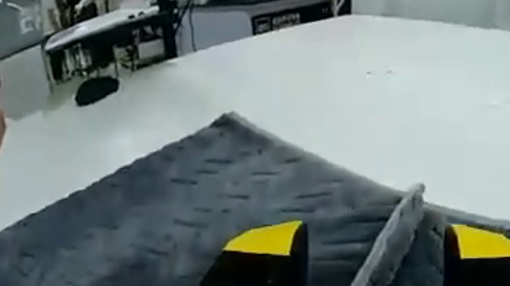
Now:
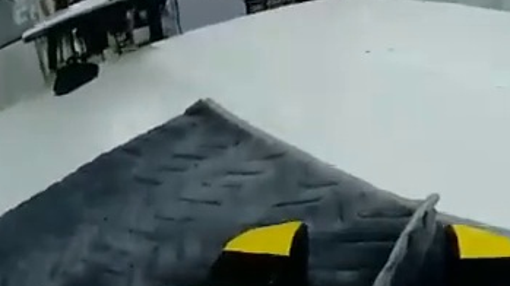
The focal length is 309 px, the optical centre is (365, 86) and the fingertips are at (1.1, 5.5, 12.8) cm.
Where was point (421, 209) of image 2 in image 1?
[409, 196]
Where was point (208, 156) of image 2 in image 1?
[235, 160]
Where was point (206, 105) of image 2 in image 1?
[231, 118]
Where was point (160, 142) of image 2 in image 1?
[190, 149]
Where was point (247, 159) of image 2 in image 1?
[270, 163]
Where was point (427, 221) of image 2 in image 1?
[415, 206]
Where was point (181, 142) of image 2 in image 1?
[210, 149]
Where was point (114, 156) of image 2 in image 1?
[150, 160]
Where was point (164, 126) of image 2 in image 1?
[194, 135]
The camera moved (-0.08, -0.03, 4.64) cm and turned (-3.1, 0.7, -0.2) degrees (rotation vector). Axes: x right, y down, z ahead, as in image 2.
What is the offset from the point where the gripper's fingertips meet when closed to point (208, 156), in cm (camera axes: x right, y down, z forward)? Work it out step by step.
Same point in image 1: (235, 160)
Lens distortion: too large to triangulate
Depth by eye ≈ 19.4 cm
Right of the camera ≈ -11.1 cm
Down from the camera ≈ 5.0 cm
From the fingertips = (right, down, depth) − fingertips = (-11.1, 5.0, 19.4) − (1.1, 5.5, 12.8) = (-12.2, -0.5, 6.6) cm
Would closing now pinch that exact spot? no
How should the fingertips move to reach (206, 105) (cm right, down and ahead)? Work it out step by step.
Same point in image 1: (231, 118)
Lens distortion: too large to triangulate
Depth by eye ≈ 24.9 cm
Right of the camera ≈ -14.1 cm
Down from the camera ≈ 1.7 cm
From the fingertips = (right, down, depth) − fingertips = (-14.1, 1.7, 24.9) − (1.1, 5.5, 12.8) = (-15.2, -3.8, 12.1) cm
Would closing now pinch that exact spot? no
